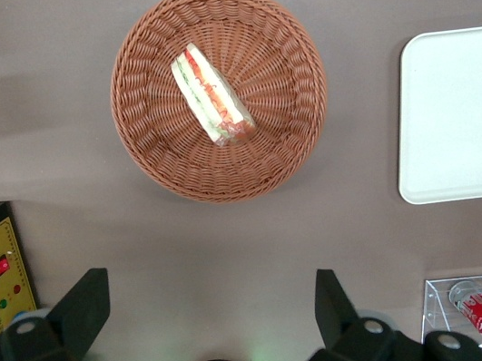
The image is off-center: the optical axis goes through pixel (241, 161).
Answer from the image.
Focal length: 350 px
Operator: Could you estimate the x, y, z coordinates of the sandwich relative to the camera? I'd like them in cm, and the axes are x forward, y left, z up.
Robot: (43.0, 3.6, 7.6)
